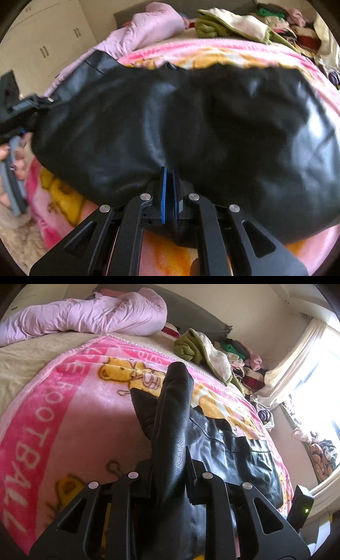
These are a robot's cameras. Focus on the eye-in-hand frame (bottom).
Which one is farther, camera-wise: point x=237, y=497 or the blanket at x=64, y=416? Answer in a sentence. Of point x=237, y=497 and the blanket at x=64, y=416, the one sitting further away is the blanket at x=64, y=416.
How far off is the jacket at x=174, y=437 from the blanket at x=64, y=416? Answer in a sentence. The straight-line distance between the blanket at x=64, y=416 and the jacket at x=174, y=437 is 0.181 m.
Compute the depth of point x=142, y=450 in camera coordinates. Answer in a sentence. The range from the camera to point x=142, y=450 is 0.204 m.
